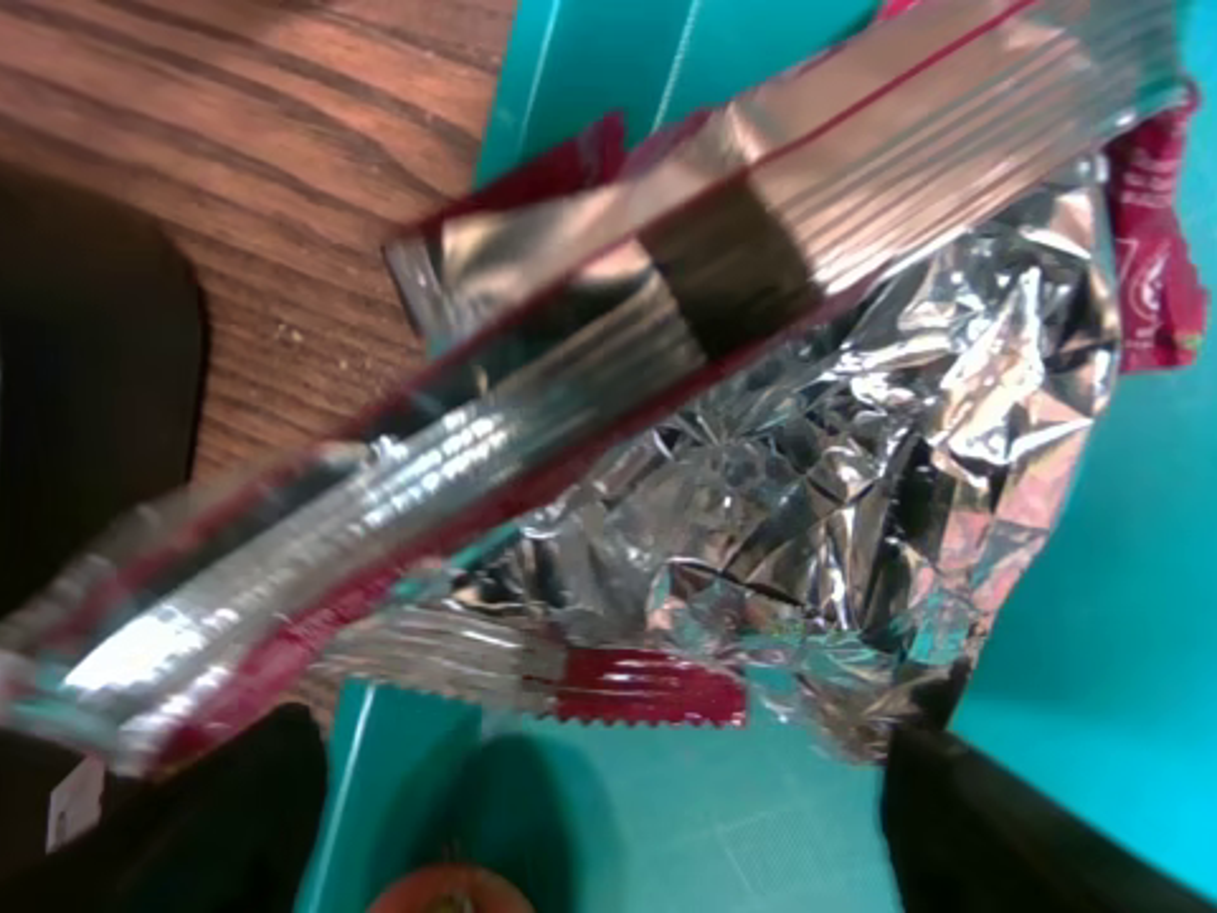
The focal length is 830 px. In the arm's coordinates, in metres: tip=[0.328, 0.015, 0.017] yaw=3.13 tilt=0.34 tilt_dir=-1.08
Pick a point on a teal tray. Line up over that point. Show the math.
Teal tray: pixel (1192, 696)
Spot straight below the gripper: (625, 673)
Offset right in the image ≈ 0.072 m
Offset up in the image ≈ 0.004 m
Image right, in the arm's axes = (cos(yaw), sin(yaw)) = (cos(3.13), sin(3.13)) = (-1.000, 0.012)
Image up, in the arm's axes = (-sin(yaw), cos(yaw)) = (-0.012, -1.000)
Move = offset right × image right + offset up × image up = 0.072 × (-1.000, 0.012) + 0.004 × (-0.012, -1.000) = (-0.072, -0.003) m
New position = tip + move = (0.328, 0.015) + (-0.072, -0.003) = (0.256, 0.012) m
Distance to move = √((-0.072)² + (-0.003)²) = 0.072 m
Already lined up (within 0.02 m)? 0.072 ≥ 0.02, so no
